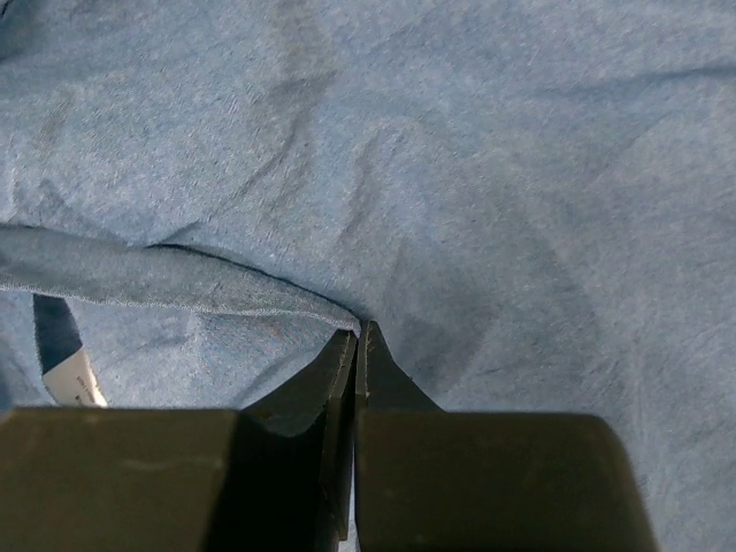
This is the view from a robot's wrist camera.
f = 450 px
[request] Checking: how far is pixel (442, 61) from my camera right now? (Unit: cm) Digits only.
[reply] 15.0
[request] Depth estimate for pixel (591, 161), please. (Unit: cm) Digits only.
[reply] 15.0
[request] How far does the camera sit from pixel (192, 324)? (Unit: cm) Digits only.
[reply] 16.6
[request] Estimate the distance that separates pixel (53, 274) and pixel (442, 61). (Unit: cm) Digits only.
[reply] 15.2
